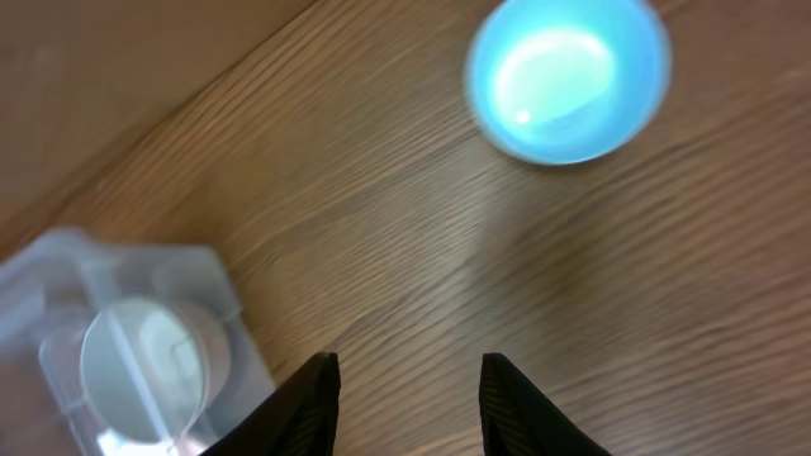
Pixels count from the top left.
To get the container @ (x=133, y=373) out of the picture by the longest sideways route, do I slide it left or right? Answer: right
If you read the photo like a line of English text, does the container @ (x=133, y=373) come after or before the middle? Answer: before
